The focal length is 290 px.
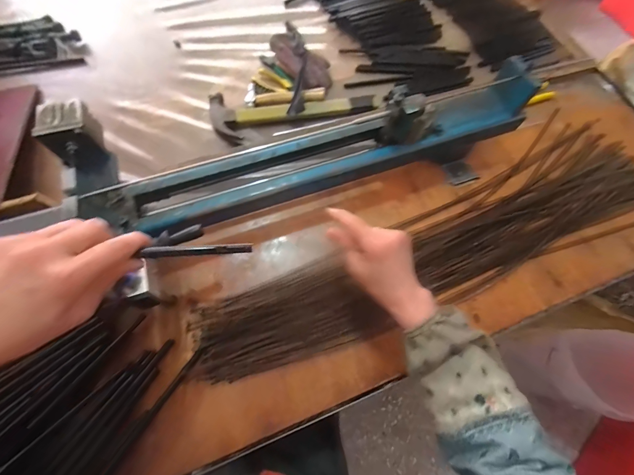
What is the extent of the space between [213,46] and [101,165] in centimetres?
43.2

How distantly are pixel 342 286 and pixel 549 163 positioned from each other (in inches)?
19.02

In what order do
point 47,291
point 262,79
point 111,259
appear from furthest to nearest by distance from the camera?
point 262,79 → point 111,259 → point 47,291

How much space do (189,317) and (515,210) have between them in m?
0.56

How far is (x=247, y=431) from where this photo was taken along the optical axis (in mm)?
386

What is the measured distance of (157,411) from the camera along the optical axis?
37.6 centimetres

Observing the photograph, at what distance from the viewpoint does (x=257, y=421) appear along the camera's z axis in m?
0.39

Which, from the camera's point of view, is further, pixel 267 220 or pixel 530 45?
pixel 530 45

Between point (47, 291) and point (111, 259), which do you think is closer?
point (47, 291)

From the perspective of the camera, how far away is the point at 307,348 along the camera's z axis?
42.6 centimetres

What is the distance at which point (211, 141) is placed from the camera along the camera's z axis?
21.99 inches

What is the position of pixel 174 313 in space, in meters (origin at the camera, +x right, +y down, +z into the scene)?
(-0.207, 0.111, 0.427)

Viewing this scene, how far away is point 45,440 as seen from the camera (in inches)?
13.70

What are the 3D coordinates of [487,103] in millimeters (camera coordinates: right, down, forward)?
(286, -225, 490)

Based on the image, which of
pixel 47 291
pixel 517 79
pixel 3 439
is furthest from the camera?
pixel 517 79

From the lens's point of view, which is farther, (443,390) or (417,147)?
(417,147)

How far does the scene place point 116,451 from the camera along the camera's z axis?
0.36m

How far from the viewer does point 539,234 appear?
49.3 cm

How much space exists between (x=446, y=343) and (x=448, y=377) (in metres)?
0.04

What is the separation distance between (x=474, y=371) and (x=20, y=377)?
52.3 cm

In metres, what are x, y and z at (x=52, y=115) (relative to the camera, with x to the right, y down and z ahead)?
(-0.331, -0.153, 0.367)

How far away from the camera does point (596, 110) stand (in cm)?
63.0

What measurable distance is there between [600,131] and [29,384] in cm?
104.5
